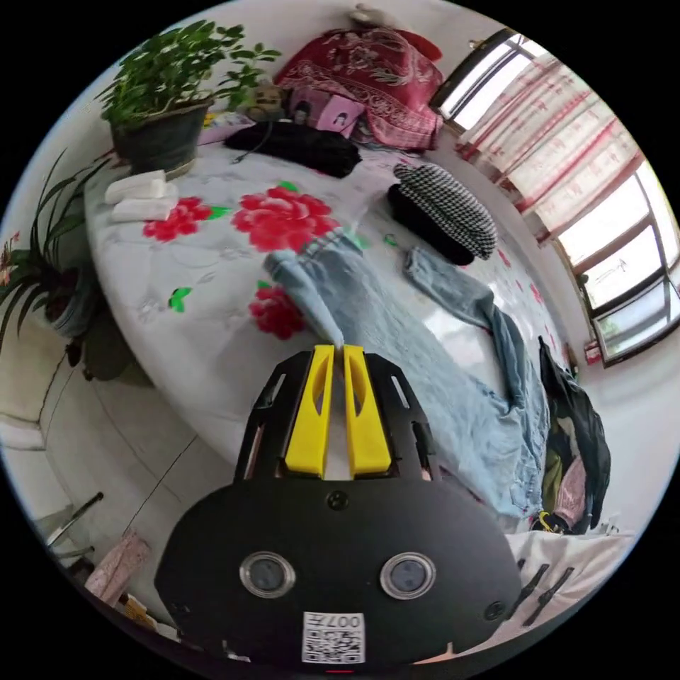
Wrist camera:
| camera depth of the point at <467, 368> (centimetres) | 36.3 |
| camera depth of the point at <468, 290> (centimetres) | 41.6 |
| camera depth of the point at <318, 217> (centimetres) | 32.7 |
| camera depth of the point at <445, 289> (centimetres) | 39.2 |
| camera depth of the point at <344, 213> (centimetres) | 36.3 |
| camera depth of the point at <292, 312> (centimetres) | 24.7 |
